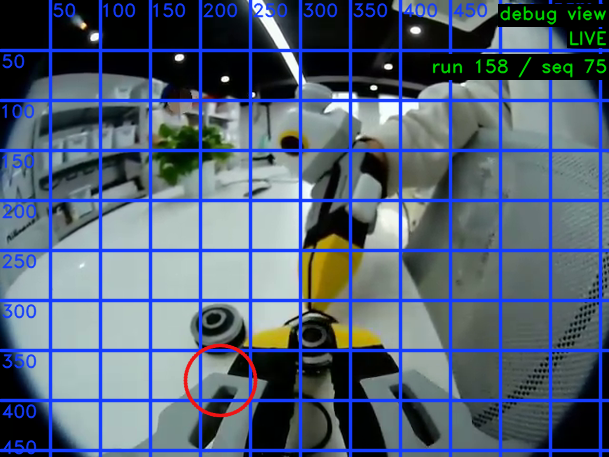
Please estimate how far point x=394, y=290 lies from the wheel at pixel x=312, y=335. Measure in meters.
0.102
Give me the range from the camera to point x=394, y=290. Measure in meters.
0.182
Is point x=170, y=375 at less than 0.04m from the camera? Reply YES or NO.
NO
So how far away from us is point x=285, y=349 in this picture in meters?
0.079
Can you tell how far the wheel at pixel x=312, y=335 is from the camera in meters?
0.122
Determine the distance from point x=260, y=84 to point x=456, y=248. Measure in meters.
5.405
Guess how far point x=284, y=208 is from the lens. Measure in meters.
0.450
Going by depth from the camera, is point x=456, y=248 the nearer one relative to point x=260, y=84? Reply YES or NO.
YES
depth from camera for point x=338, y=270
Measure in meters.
0.126
